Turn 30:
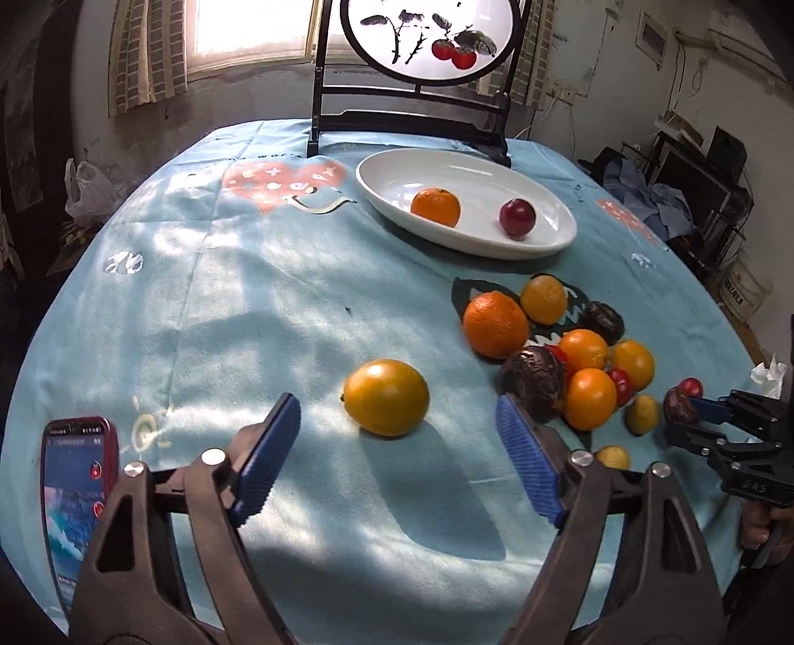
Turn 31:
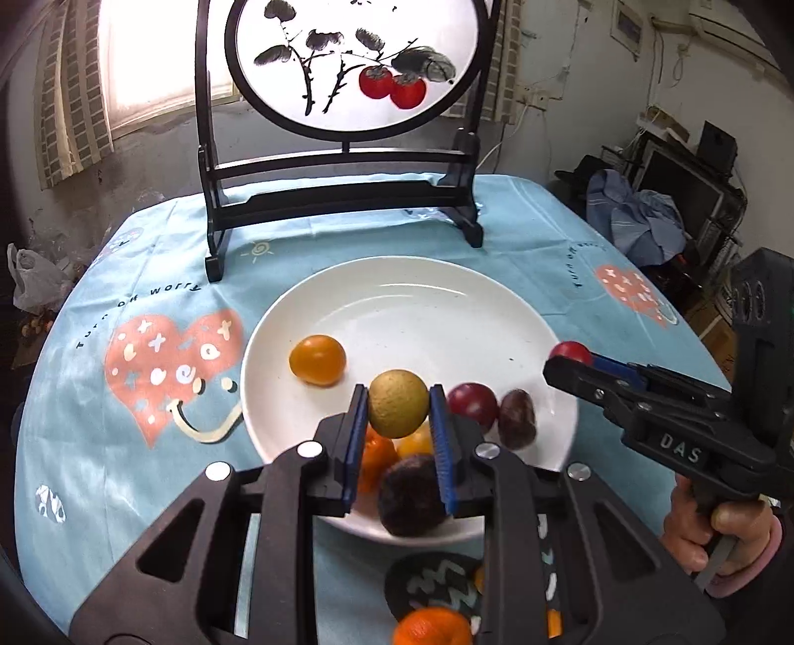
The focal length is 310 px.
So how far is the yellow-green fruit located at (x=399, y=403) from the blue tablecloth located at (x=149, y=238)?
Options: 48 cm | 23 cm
48 cm
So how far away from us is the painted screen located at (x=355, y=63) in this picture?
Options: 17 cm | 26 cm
26 cm
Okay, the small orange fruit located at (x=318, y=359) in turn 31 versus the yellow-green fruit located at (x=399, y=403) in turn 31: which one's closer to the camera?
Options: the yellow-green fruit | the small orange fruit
the yellow-green fruit
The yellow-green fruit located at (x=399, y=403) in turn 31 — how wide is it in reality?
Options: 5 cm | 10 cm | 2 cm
2 cm
